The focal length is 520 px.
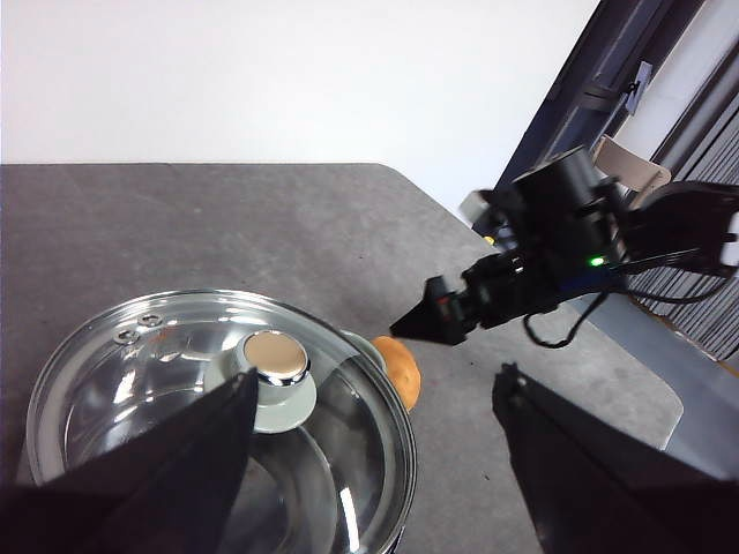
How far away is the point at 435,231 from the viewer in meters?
1.036

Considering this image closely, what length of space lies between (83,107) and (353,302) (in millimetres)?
432

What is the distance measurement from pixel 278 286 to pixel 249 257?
0.064 m

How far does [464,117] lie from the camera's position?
130.7 centimetres

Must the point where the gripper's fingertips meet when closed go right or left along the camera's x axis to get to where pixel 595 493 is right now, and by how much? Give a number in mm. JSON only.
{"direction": "right", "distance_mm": 35}

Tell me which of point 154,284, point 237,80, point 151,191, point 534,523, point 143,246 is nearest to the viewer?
point 534,523

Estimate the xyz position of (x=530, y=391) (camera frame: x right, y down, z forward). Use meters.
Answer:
(0.032, 0.024, 0.112)

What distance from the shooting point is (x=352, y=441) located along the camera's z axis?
419 mm

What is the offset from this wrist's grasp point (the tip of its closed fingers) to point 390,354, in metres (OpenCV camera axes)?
(0.013, 0.053, 0.409)

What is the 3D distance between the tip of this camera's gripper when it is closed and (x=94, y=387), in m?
0.277

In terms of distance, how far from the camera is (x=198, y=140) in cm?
83.5

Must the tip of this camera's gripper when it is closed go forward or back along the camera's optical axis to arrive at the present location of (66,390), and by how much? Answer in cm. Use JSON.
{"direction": "forward", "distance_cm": 18.2}

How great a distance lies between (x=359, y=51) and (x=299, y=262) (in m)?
0.431

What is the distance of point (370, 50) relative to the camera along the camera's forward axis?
0.951m

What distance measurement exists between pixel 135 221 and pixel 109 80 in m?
0.183

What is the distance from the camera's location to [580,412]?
0.103 meters

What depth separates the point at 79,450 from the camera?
0.316 m

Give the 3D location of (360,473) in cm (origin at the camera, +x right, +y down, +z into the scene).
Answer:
(-1.3, 14.8, 39.7)

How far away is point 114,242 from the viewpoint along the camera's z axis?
2.068 feet

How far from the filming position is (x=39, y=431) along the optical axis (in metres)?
0.285

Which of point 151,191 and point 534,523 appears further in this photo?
point 151,191

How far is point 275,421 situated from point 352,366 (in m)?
0.134

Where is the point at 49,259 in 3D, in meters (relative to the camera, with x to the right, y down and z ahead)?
(-0.355, -0.020, 0.568)

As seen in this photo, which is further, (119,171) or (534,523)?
(119,171)

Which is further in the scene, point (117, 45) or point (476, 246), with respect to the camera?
point (476, 246)

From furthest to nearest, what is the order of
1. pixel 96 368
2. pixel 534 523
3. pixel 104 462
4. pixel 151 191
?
pixel 151 191 → pixel 96 368 → pixel 534 523 → pixel 104 462

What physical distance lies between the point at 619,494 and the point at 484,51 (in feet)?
4.087
